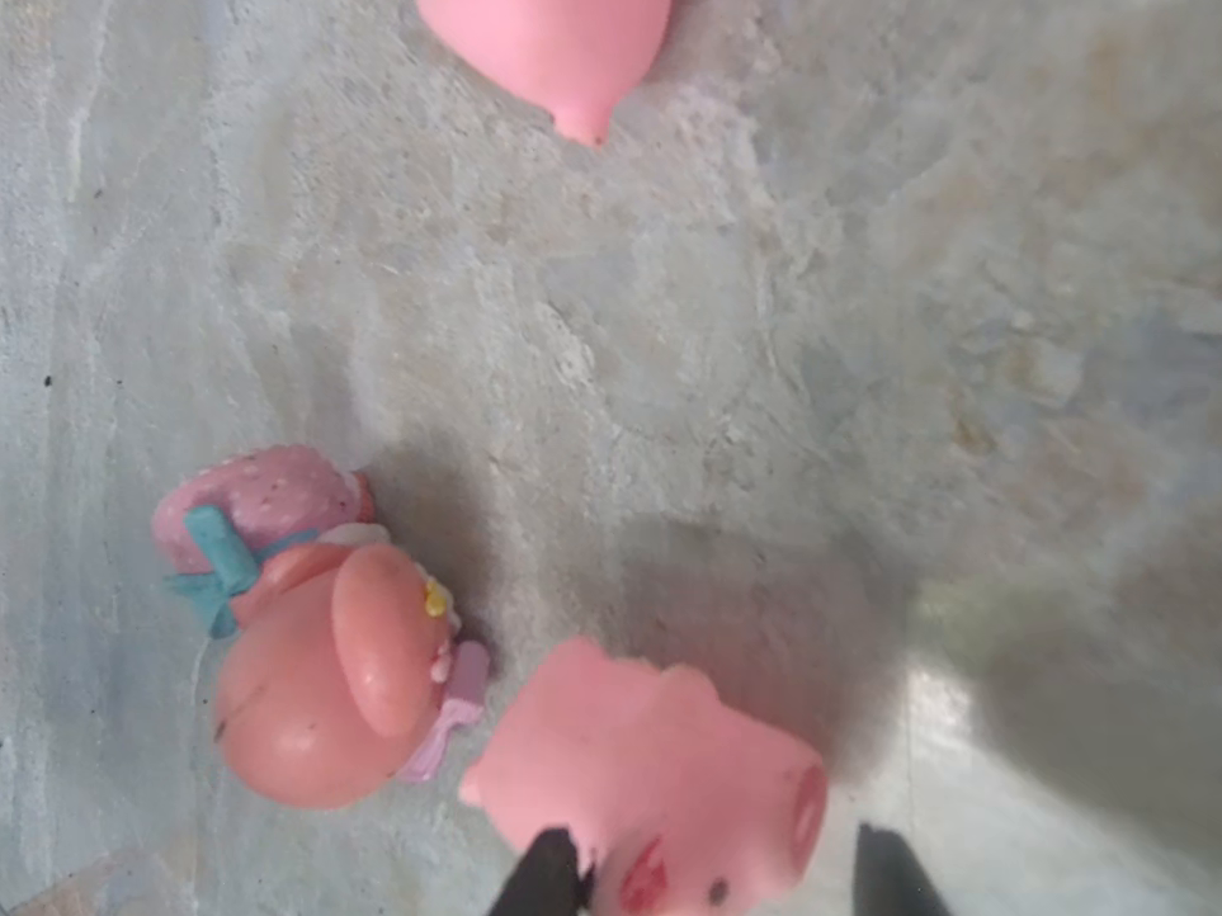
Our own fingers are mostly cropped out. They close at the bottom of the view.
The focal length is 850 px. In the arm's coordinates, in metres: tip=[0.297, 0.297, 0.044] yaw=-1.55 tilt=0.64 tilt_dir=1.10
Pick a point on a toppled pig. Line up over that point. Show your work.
Toppled pig: at (656, 788)
Going straight down, the gripper lands at: (780, 825)
Error right in the picture ≈ -0.013 m
Error up in the picture ≈ 0.004 m
Picture right, in the arm's axes = (cos(yaw), sin(yaw)) = (cos(-1.55), sin(-1.55)) = (0.021, -1.000)
Picture up, in the arm's axes = (-sin(yaw), cos(yaw)) = (1.000, 0.021)
Move = error right × picture right + error up × picture up = -0.013 × (0.021, -1.000) + 0.004 × (1.000, 0.021) = (0.004, 0.013) m
New position = tip + move = (0.297, 0.297) + (0.004, 0.013) = (0.301, 0.310) m
Distance to move = √(0.004² + 0.013²) = 0.014 m
Lined up before moving (within 0.02 m)? 0.014 < 0.02, so yes
